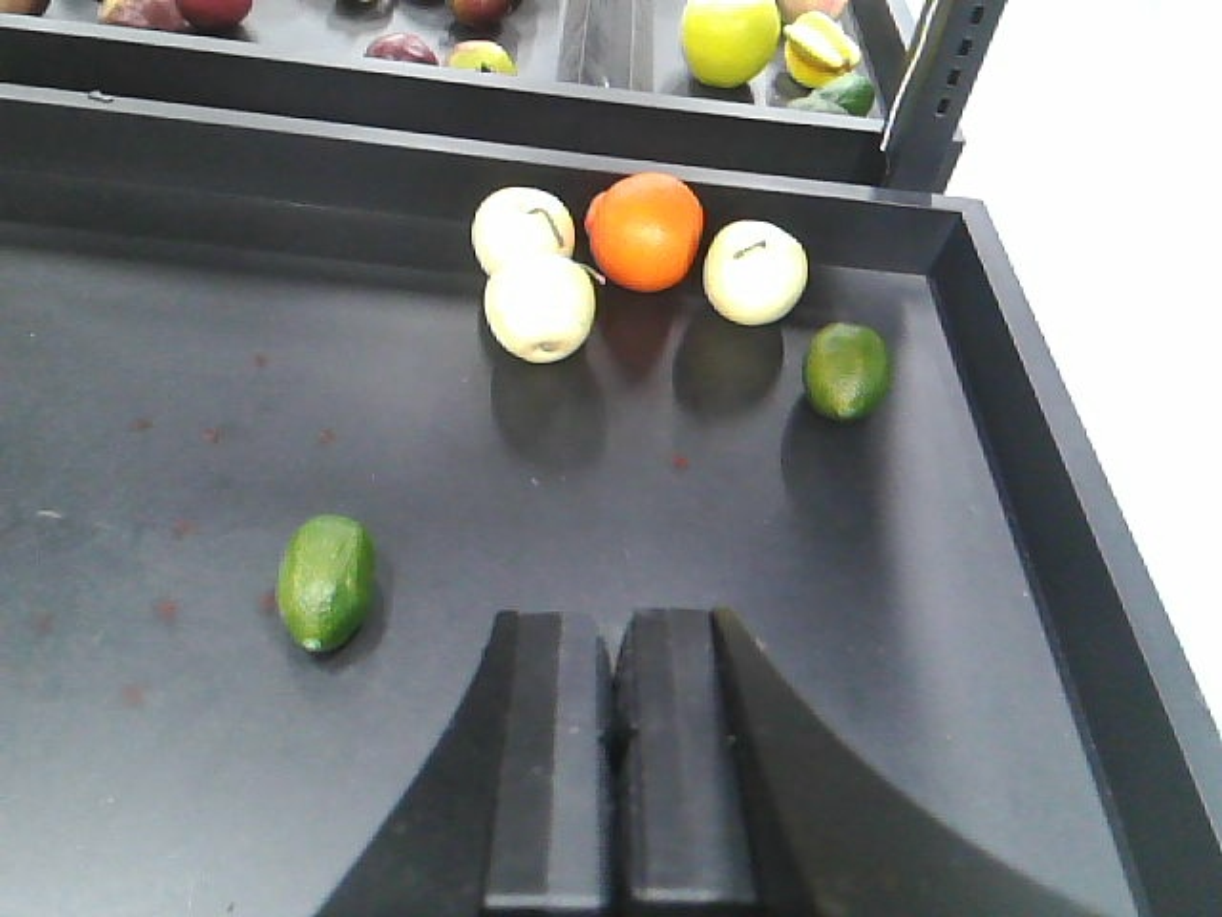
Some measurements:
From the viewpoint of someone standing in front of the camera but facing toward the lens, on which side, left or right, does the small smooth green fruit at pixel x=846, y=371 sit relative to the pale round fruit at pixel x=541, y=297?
left
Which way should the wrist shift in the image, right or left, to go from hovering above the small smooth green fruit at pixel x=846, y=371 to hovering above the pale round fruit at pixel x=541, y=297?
left
